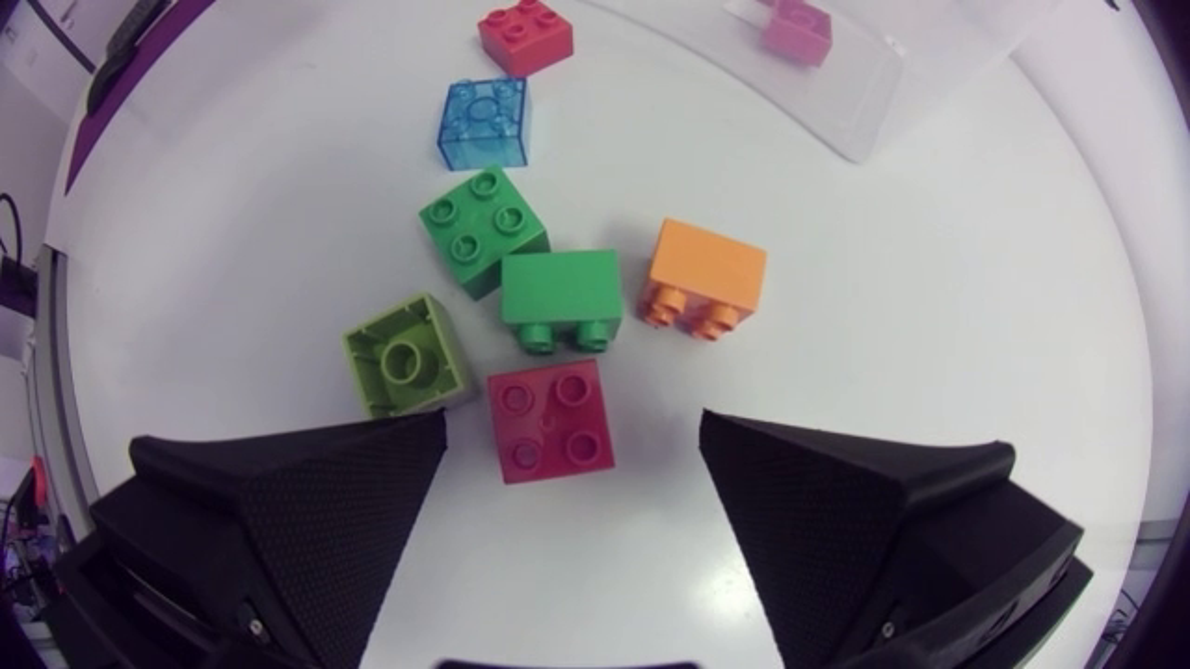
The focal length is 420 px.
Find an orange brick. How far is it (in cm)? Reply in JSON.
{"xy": [707, 279], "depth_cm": 11.0}
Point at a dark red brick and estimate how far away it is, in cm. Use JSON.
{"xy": [551, 419], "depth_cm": 11.3}
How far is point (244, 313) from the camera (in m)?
0.143
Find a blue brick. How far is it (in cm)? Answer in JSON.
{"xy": [488, 121], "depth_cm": 13.9}
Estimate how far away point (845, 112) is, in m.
0.162
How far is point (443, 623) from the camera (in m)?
0.114
